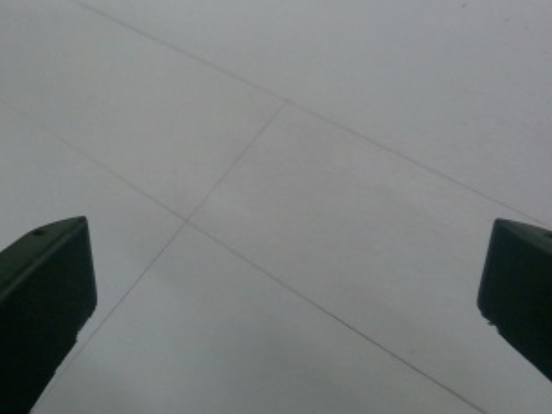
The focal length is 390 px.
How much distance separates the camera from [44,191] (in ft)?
0.673

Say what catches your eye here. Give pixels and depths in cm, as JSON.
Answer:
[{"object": "bare desk", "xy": [274, 175], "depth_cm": 20.9}]

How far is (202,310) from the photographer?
17.7 centimetres

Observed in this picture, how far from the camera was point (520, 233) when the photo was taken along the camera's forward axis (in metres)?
0.084

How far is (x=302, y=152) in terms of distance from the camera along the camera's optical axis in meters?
0.216

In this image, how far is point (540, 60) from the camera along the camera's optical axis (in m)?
0.245

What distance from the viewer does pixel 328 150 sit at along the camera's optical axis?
21.6 cm

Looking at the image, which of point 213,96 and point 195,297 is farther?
point 213,96

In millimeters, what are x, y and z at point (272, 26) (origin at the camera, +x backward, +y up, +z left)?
(-262, 121, 3)

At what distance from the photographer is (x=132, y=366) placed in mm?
166

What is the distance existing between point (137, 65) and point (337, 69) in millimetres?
127

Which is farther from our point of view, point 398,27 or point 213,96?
point 398,27

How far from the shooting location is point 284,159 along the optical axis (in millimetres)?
214

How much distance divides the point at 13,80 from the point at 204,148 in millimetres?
143

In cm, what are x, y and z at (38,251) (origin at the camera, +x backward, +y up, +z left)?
(-6.9, -0.8, 4.4)

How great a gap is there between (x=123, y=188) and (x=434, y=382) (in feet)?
0.571

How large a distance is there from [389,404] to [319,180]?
0.352 ft
